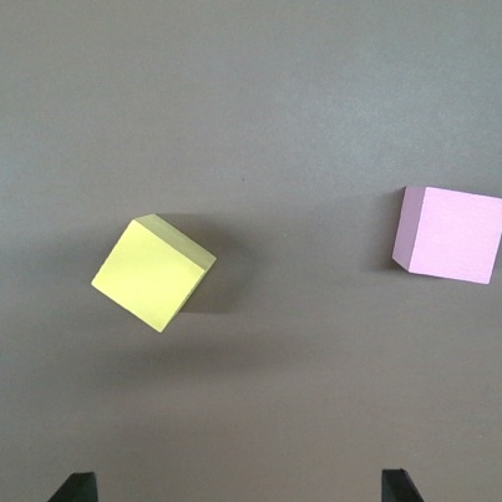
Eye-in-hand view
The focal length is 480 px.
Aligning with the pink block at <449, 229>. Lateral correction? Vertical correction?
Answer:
Right by 134 mm, up by 89 mm
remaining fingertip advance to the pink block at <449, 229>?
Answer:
179 mm
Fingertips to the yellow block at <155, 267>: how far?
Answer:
216 mm
